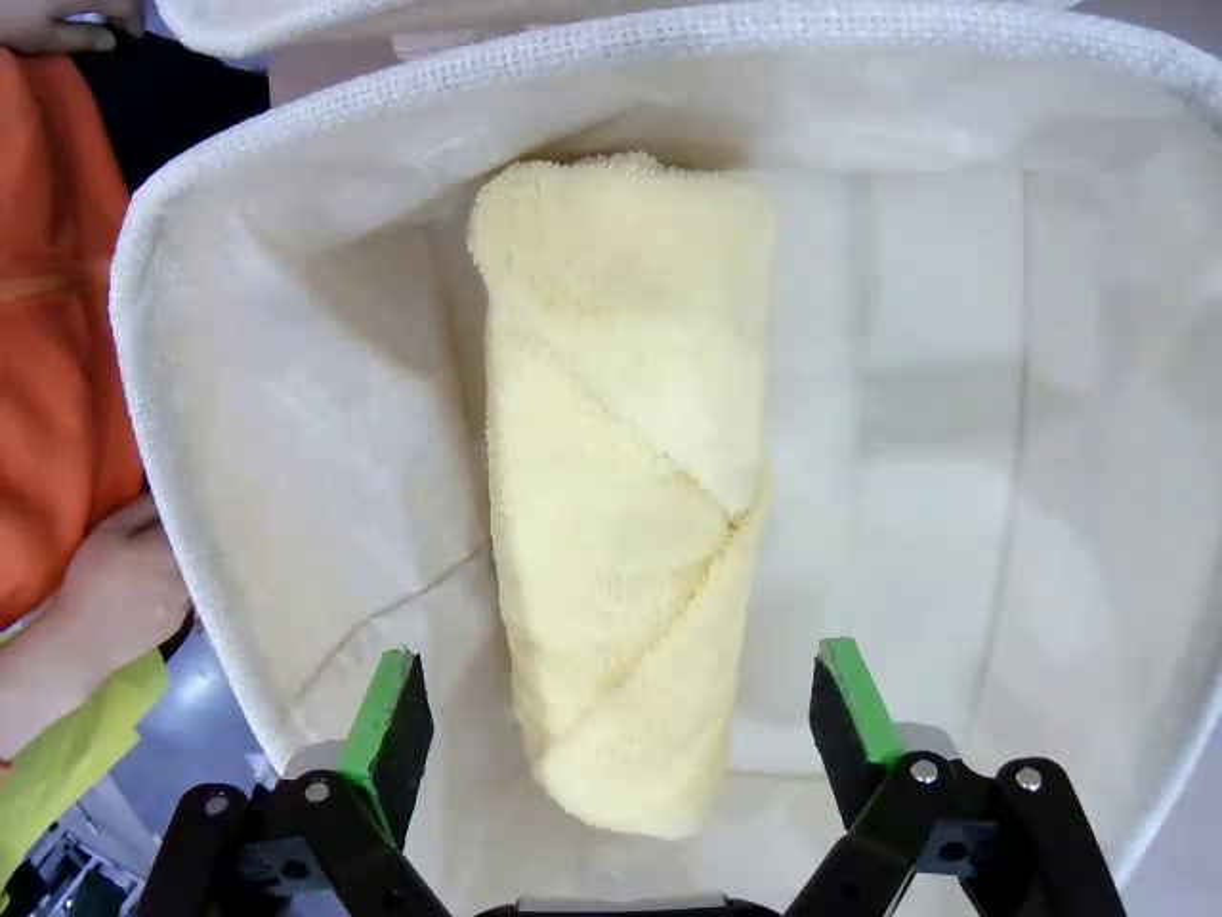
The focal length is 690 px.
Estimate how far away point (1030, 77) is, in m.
0.079
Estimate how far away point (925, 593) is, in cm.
23.6
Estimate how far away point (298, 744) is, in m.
0.158
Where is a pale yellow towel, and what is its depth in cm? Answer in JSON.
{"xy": [621, 480], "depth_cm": 17.3}
